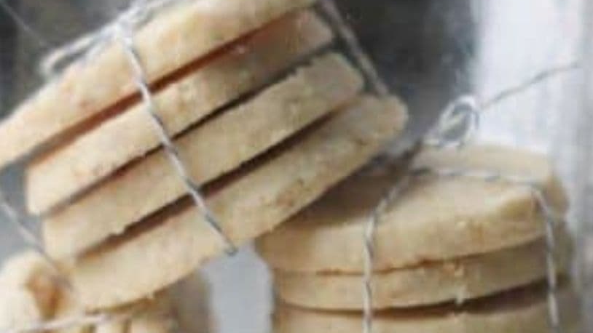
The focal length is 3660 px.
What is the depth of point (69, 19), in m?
0.67
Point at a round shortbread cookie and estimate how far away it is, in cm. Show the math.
Location: (237, 204)
Opposite edges: (80, 296), (403, 110)
Apparent size = sqrt((403 - 80)**2 + (296 - 110)**2) = 373 px
Physical size ~ 6.4 cm
Depth = focal length * physical size / apparent size = 3660 * 6.4 / 373 = 62.8 cm
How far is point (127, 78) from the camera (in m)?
0.63
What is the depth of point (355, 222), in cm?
63.7
